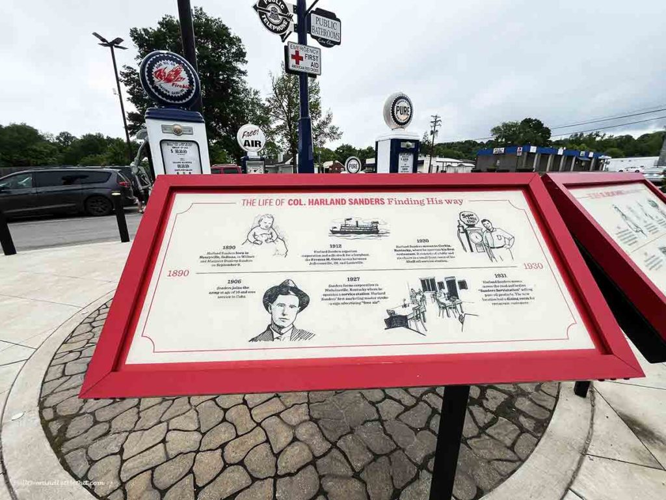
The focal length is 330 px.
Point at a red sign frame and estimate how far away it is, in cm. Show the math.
Position in the image: (355, 369)
Opposite edges: (111, 313), (607, 305)
Apparent size = sqrt((607 - 111)^2 + (313 - 305)^2) = 496 px
Physical size ≈ 124.6 cm
Depth = focal length * physical size / apparent size = 330 * 124.6 / 496 = 82.9 cm
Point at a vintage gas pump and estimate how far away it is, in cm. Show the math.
Position in the image: (173, 114)
Opposite edges: (162, 51), (185, 173)
Apparent size = sqrt((185 - 162)^2 + (173 - 51)^2) = 124 px
Physical size ≈ 76.5 cm
Depth = focal length * physical size / apparent size = 330 * 76.5 / 124 = 203.6 cm
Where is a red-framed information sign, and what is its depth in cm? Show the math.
Position in the image: (353, 290)
Opposite edges: (117, 294), (592, 282)
Apparent size = sqrt((592 - 117)^2 + (294 - 282)^2) = 475 px
Physical size ≈ 128.3 cm
Depth = focal length * physical size / apparent size = 330 * 128.3 / 475 = 89.1 cm
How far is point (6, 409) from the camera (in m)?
1.218
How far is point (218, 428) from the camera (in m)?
1.177
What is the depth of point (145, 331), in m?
0.834
